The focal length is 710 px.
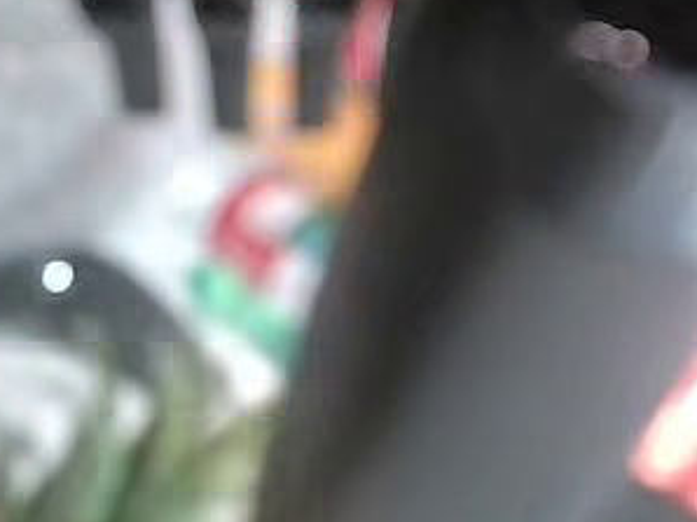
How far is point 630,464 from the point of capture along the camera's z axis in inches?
2.62

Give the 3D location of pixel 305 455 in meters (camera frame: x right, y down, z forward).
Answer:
(-0.005, 0.020, 0.075)

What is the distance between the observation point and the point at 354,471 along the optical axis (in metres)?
0.071

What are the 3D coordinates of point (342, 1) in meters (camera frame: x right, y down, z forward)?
(-0.001, -0.049, 0.131)

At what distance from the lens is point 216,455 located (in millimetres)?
204

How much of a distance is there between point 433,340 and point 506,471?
1.5 cm

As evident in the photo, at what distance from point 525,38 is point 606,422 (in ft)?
0.105

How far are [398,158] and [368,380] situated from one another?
21mm

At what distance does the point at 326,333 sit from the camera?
0.224ft

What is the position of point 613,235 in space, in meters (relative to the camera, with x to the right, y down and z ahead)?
(0.017, -0.002, 0.049)

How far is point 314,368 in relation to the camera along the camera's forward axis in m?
0.071

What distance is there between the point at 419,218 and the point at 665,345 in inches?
0.79

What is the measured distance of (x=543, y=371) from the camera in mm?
58

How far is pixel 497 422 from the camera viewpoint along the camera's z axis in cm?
6.2

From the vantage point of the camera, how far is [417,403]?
0.208ft

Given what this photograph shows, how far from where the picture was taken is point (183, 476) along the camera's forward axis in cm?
19.9

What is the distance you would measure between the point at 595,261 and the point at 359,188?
0.067ft
